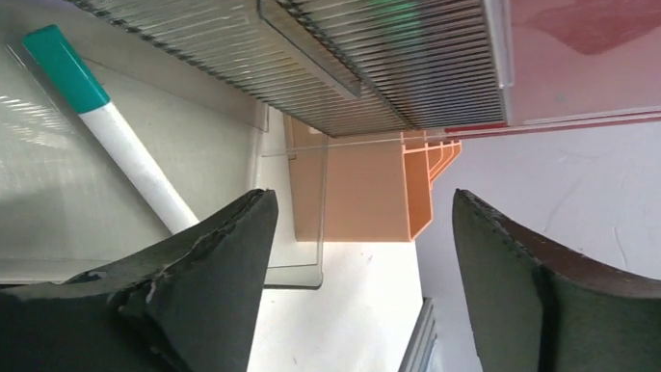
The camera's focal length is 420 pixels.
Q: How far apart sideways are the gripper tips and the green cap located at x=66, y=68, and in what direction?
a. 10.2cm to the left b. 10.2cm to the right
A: a. 10.2cm to the left
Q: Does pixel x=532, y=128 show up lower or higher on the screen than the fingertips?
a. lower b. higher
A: b. higher
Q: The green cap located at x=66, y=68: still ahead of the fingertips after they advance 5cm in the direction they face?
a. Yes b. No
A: b. No
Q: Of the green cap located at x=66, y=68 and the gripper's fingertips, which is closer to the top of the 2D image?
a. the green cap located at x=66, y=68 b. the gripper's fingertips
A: a. the green cap located at x=66, y=68
